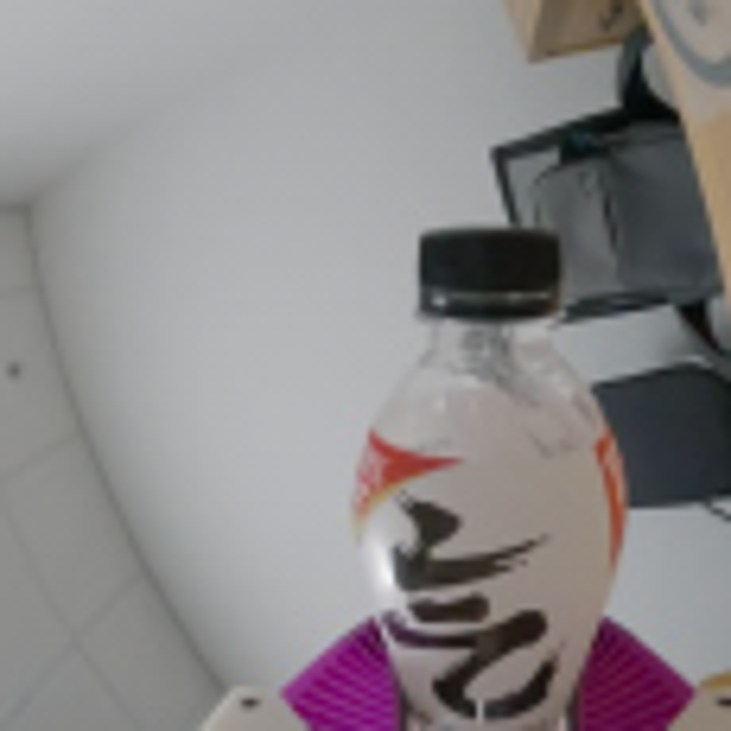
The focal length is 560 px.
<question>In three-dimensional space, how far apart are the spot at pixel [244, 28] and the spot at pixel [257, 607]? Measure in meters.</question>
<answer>1.95</answer>
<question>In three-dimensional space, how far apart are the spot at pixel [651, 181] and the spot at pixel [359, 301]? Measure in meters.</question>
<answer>0.94</answer>
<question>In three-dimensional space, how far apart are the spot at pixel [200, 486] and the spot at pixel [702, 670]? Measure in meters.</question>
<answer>2.00</answer>
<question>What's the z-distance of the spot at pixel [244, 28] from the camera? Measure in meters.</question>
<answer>1.36</answer>
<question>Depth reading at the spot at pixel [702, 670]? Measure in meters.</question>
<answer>1.58</answer>
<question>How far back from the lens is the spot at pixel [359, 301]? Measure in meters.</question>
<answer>1.62</answer>
